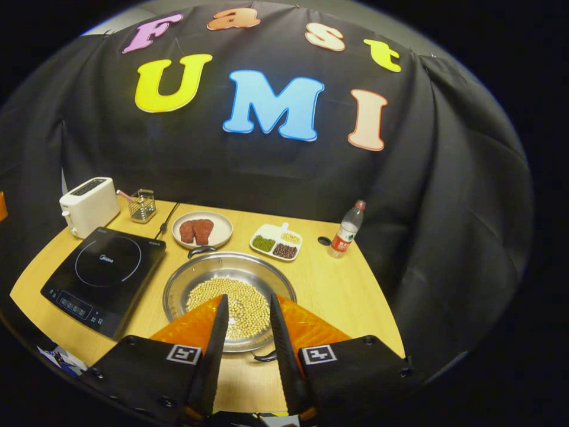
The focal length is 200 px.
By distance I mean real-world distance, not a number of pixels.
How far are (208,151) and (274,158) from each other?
0.260 metres

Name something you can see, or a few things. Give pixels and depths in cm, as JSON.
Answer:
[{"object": "wooden table", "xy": [343, 290], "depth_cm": 48.6}, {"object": "flat black induction cooktop", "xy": [106, 275], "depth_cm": 26.1}, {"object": "bottle", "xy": [346, 228], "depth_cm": 58.1}]

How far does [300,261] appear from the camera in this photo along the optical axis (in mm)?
571

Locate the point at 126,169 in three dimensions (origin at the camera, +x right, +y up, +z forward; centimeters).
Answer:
(-68.7, 23.3, 61.1)

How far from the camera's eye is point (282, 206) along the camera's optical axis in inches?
31.88

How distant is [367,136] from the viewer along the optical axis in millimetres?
696

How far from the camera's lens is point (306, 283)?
49.1 cm

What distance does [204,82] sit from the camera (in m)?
0.512

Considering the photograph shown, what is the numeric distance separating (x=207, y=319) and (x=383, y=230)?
0.962 m

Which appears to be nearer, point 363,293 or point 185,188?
point 363,293

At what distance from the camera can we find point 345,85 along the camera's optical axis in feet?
1.907

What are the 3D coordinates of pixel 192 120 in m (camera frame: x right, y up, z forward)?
(-0.329, 0.408, 0.584)

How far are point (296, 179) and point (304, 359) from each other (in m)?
0.739

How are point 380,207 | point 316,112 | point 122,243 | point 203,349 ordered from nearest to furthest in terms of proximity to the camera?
point 203,349 → point 122,243 → point 316,112 → point 380,207

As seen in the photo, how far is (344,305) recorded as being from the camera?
1.431 ft

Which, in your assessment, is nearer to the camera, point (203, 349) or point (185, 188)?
point (203, 349)

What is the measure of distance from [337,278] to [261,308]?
25.6 cm

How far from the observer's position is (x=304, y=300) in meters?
0.434
